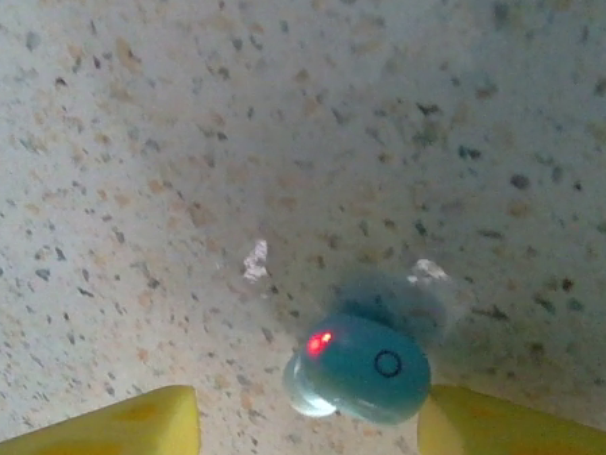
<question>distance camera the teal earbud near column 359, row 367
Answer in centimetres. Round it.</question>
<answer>9 cm</answer>
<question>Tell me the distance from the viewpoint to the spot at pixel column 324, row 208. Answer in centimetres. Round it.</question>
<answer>8 cm</answer>
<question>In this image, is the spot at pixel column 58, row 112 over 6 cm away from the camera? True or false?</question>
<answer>true</answer>
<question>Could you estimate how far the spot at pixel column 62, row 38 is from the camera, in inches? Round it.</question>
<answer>3 in</answer>
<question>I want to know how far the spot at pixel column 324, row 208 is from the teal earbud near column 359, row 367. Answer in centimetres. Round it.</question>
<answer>3 cm</answer>
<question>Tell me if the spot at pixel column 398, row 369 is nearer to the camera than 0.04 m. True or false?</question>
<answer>false</answer>
